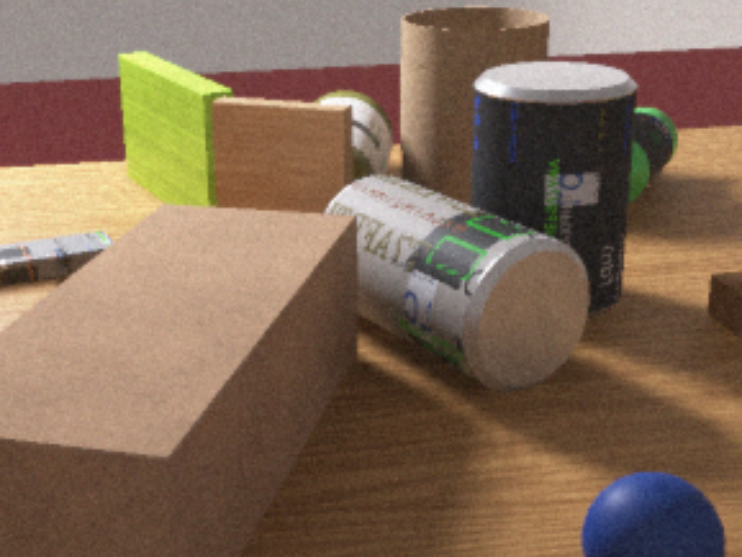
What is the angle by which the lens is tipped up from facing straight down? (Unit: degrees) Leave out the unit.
70
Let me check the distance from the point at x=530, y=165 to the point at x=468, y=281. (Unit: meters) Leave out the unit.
0.091
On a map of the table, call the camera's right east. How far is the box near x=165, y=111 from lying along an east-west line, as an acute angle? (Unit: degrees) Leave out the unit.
60
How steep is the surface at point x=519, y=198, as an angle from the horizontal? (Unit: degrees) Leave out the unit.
90
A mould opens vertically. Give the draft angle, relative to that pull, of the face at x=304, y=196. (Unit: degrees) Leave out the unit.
0
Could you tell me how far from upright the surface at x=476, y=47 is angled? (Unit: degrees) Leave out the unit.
0
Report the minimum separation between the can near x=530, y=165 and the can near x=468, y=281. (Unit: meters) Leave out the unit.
0.006
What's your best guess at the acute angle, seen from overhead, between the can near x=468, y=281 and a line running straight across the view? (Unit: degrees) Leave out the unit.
56
